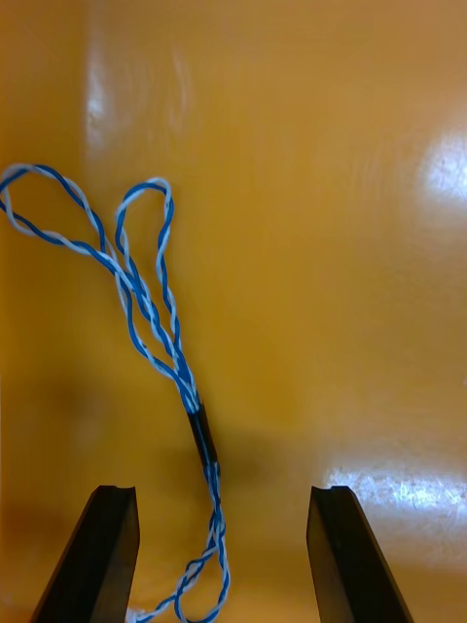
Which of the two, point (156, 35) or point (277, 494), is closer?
point (156, 35)

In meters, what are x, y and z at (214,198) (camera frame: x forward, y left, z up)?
(0.099, 0.003, 0.029)

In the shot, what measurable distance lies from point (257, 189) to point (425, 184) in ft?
0.143

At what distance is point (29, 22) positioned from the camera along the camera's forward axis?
8.7 centimetres

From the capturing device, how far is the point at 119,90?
0.091 metres

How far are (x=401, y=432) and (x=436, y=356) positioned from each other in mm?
27

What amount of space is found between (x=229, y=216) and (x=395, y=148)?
4.5 cm

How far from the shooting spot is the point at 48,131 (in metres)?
0.094

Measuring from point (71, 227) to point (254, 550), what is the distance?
124mm

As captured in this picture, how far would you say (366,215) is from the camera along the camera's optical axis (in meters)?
0.101

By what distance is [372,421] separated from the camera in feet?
0.395

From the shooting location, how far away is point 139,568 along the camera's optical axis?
0.457 ft

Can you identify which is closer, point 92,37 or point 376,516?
point 92,37

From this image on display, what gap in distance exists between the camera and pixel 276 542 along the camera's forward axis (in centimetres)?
13.5

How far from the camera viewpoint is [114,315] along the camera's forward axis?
10.9 centimetres

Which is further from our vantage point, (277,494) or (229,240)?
(277,494)

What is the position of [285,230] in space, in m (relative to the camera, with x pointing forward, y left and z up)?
(0.102, -0.016, 0.021)
